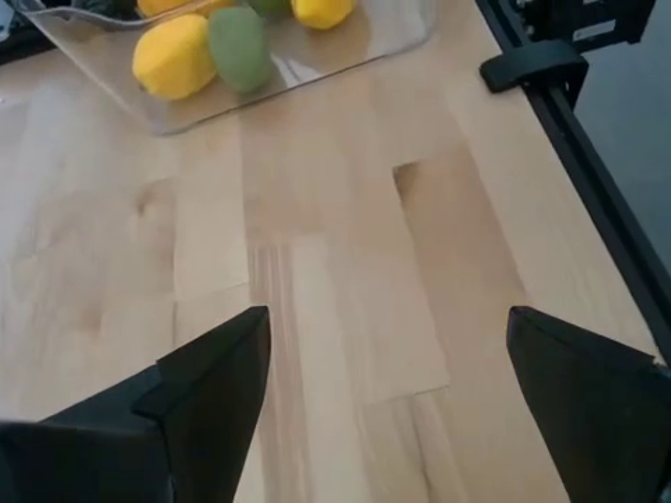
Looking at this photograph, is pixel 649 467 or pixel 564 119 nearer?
pixel 649 467

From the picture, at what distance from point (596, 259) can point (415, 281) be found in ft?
0.296

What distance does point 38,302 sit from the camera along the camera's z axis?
0.293 meters

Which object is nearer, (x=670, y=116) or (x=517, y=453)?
(x=517, y=453)

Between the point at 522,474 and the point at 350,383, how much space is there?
0.274 feet

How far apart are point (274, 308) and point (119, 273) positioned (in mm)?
111

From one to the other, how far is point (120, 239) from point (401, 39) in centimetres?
24.7

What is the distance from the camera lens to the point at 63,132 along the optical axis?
1.255ft

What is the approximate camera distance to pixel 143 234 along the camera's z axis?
30.2 cm

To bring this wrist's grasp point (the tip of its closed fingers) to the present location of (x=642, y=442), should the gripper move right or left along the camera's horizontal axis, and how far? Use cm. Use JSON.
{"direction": "right", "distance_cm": 3.1}

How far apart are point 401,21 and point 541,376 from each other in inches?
12.97

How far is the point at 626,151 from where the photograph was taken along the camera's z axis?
113.7cm

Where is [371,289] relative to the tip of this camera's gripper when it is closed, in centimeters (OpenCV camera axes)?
(0.6, 0.0, 13.3)

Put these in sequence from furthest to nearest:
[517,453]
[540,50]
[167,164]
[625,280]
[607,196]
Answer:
[167,164], [540,50], [607,196], [625,280], [517,453]

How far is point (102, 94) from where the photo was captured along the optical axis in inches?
15.66

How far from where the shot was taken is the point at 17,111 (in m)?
0.416

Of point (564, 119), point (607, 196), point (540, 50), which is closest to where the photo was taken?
point (607, 196)

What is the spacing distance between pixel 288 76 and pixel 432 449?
0.275m

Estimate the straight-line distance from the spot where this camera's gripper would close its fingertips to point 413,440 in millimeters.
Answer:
113

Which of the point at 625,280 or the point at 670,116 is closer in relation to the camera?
the point at 625,280

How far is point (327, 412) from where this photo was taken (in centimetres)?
21.5

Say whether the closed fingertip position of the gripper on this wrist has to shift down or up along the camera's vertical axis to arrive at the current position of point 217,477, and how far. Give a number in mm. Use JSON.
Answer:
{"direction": "down", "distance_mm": 19}

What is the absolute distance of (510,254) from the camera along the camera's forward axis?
0.233 metres

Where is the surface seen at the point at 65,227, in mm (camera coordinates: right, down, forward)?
(-190, -17, 322)

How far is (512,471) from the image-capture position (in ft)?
0.603

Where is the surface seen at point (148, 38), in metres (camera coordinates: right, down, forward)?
(-0.129, -0.148, 0.317)

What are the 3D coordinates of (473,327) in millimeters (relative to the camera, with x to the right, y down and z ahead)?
(67, 37, 218)
